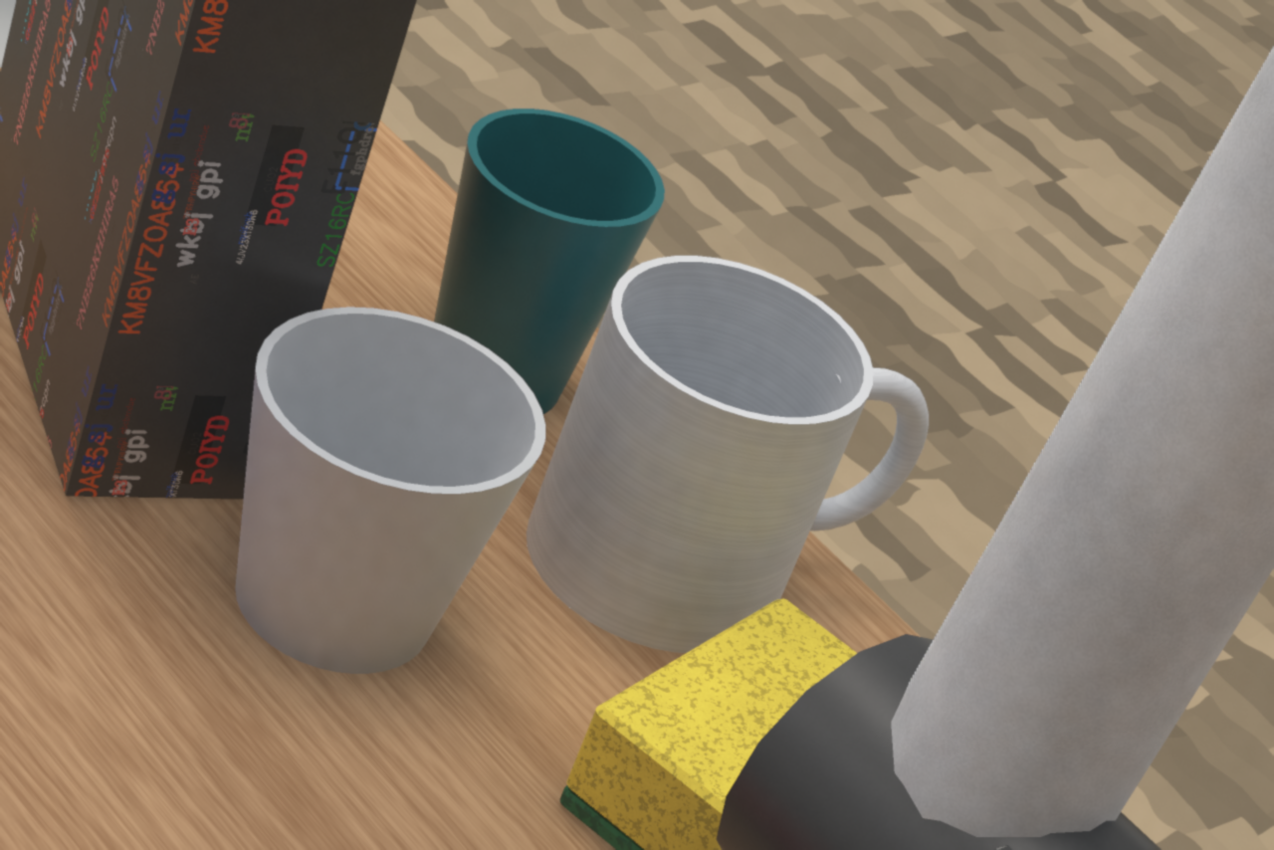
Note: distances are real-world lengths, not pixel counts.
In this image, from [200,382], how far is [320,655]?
89 millimetres

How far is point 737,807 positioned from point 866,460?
2086 mm

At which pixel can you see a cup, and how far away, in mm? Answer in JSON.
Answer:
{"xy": [353, 531], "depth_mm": 876}

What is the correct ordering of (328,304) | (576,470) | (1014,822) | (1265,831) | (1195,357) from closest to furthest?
(1195,357) < (1014,822) < (576,470) < (328,304) < (1265,831)

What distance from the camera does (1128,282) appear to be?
324.7 cm

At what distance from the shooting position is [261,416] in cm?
88.0

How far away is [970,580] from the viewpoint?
28.84 inches

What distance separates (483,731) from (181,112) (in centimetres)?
19.7

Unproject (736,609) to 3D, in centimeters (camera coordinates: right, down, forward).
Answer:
(3.0, 5.6, 96.9)

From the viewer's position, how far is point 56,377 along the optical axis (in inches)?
37.54

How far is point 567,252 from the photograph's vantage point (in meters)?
0.995

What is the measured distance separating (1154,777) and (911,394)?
166.9 centimetres

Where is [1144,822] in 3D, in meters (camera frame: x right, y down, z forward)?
(0.405, 0.318, 2.544)

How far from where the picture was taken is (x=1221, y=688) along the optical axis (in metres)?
2.725

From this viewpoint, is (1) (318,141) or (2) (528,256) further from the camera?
(2) (528,256)

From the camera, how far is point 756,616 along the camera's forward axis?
0.935 metres

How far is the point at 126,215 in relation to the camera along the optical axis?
2.936 feet

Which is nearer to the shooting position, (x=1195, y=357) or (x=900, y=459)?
(x=1195, y=357)
